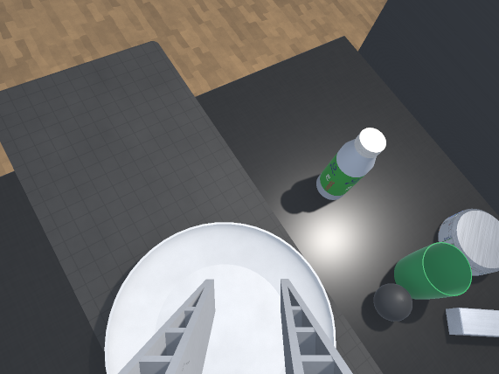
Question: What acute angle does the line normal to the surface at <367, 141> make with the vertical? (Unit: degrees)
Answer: 0°

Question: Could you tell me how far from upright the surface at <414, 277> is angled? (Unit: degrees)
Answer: 1°

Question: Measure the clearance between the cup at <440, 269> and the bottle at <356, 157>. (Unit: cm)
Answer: 11 centimetres

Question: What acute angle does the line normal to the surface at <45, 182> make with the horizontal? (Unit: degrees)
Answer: 90°

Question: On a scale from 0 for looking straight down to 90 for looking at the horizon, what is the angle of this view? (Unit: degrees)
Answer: 25°

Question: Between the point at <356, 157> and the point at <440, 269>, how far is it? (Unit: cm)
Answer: 19 centimetres

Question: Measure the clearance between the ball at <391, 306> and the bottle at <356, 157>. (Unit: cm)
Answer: 12 centimetres

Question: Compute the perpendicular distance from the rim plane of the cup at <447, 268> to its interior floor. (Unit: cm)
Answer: 6 centimetres

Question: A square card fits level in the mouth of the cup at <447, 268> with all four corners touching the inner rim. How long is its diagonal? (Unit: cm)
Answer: 6 centimetres

